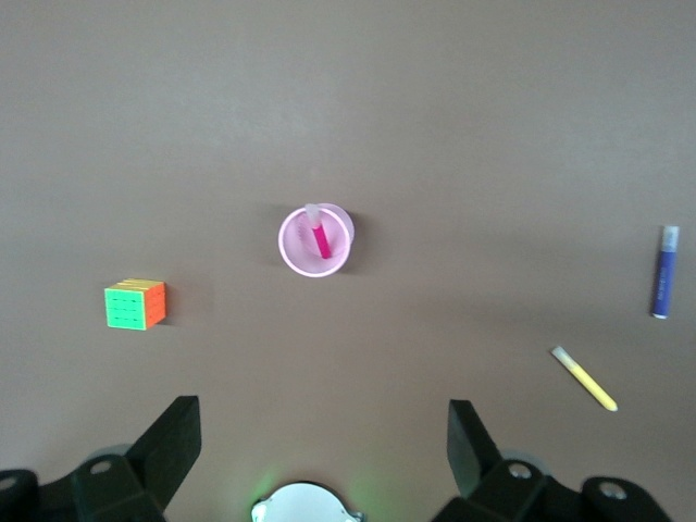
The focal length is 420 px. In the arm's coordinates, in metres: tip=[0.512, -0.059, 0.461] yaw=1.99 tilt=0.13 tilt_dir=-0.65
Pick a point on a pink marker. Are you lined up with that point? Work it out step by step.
Pink marker: at (312, 211)
Going straight down, the gripper lands at: (381, 259)
Error right in the picture ~ -0.077 m
Error up in the picture ~ 0.075 m
Picture right, in the arm's axes = (cos(yaw), sin(yaw)) = (cos(1.99), sin(1.99)) = (-0.407, 0.913)
Picture up, in the arm's axes = (-sin(yaw), cos(yaw)) = (-0.913, -0.407)
Move = error right * picture right + error up * picture up = -0.077 * (-0.407, 0.913) + 0.075 * (-0.913, -0.407) = (-0.037, -0.101) m
Goal = tip + move = (0.512, -0.059) + (-0.037, -0.101) = (0.475, -0.160) m
Distance to move = sqrt((-0.037)**2 + (-0.101)**2) = 0.108 m
Lined up (within 0.02 m)? 0.108 >= 0.02, so no
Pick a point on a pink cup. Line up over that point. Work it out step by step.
Pink cup: at (298, 245)
Going straight down, the gripper lands at: (381, 259)
Error right in the picture ~ -0.114 m
Error up in the picture ~ 0.028 m
Picture right, in the arm's axes = (cos(yaw), sin(yaw)) = (cos(1.99), sin(1.99)) = (-0.407, 0.913)
Picture up, in the arm's axes = (-sin(yaw), cos(yaw)) = (-0.913, -0.407)
Move = error right * picture right + error up * picture up = -0.114 * (-0.407, 0.913) + 0.028 * (-0.913, -0.407) = (0.021, -0.115) m
Goal = tip + move = (0.512, -0.059) + (0.021, -0.115) = (0.533, -0.174) m
Distance to move = sqrt(0.021**2 + (-0.115)**2) = 0.117 m
Lined up to begin with (within 0.02 m)? 0.117 >= 0.02, so no
